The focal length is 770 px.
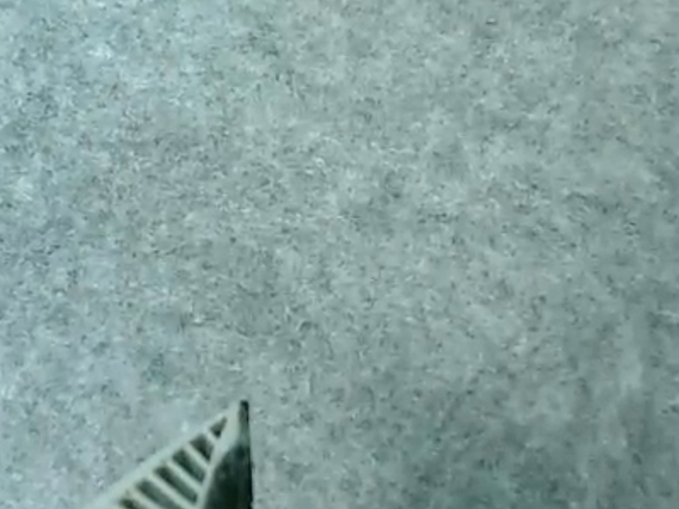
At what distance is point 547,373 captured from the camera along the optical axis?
0.205m

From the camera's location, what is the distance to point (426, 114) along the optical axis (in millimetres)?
226

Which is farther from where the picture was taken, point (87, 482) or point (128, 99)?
point (128, 99)

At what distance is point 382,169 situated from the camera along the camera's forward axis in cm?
22.0

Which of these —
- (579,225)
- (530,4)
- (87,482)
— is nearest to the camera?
(87,482)

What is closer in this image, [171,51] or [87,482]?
[87,482]

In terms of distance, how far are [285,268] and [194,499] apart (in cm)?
11.7

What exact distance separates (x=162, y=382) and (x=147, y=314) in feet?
0.062

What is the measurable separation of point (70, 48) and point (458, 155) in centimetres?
11.7

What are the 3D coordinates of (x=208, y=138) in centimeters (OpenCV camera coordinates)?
(-3.7, -3.3, 22.1)

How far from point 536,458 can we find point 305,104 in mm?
118

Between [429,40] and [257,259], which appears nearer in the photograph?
[257,259]

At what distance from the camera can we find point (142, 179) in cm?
21.7

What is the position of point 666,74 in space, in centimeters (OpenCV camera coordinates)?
(9.7, -5.3, 23.2)

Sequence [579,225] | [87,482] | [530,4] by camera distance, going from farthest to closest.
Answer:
[530,4], [579,225], [87,482]

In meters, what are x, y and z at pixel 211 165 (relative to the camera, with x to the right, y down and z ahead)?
(-0.036, -0.025, 0.219)

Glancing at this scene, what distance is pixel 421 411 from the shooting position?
0.201 meters

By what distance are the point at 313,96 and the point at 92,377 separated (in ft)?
0.329

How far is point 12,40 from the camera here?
0.746 feet

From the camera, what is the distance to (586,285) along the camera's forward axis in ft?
0.696

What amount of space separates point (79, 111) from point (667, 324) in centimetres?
17.5

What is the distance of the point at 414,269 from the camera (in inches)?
8.34

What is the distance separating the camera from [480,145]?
0.223m
